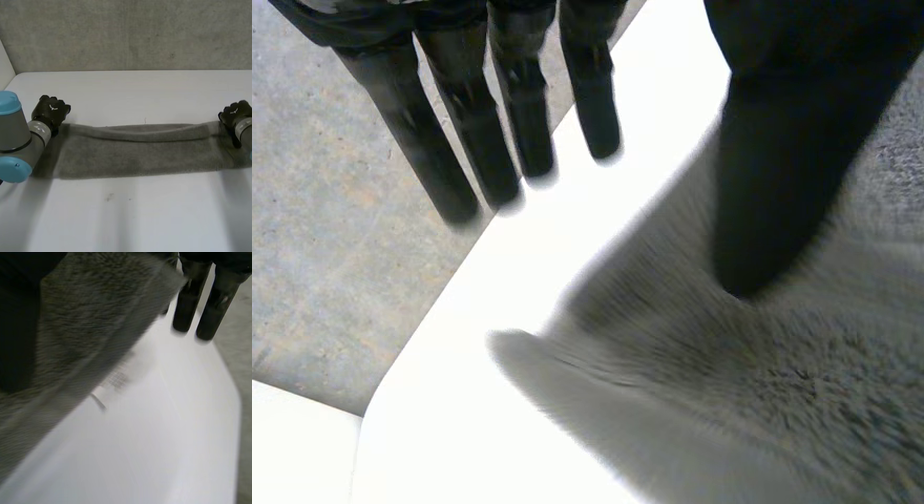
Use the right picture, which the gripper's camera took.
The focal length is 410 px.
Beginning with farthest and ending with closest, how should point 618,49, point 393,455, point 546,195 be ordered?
point 618,49, point 546,195, point 393,455

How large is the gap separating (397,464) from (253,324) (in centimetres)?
27.3

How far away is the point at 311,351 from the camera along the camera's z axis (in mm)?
523

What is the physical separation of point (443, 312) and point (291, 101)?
0.291 metres

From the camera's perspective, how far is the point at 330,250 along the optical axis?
1.655 feet

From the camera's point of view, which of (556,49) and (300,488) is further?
(556,49)

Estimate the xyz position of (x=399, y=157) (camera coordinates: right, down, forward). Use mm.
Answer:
(-236, -122, 512)

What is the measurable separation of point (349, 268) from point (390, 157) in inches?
5.89

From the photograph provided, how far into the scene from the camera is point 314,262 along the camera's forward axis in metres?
0.501

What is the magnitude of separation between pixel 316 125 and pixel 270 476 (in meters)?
0.370

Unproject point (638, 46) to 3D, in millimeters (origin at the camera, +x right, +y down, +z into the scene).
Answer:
(65, -272, 533)

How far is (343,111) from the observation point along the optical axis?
47.7cm

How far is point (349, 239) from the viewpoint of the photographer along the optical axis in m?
0.511

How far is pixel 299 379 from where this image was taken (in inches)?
20.67

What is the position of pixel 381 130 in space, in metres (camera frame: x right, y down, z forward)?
(-0.252, -0.152, 0.498)

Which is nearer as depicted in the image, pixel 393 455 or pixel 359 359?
pixel 393 455

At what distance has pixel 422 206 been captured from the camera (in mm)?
536

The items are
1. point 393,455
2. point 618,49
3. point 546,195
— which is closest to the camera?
point 393,455

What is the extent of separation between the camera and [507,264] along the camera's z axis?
1.517 ft

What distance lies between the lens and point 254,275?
48.0 centimetres

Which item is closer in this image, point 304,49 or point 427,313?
point 304,49

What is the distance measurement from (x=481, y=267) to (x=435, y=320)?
89mm

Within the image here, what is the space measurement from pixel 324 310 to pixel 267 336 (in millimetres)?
68
